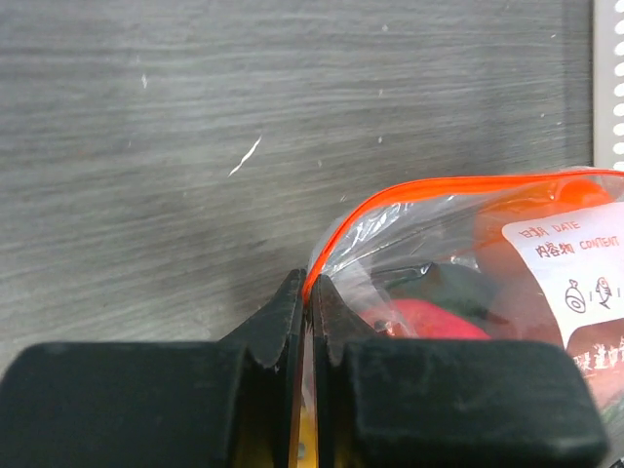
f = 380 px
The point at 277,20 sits 191 mm from the camera.
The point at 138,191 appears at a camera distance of 174 mm.
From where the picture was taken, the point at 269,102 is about 195 mm away.
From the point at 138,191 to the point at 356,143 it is 119 mm.
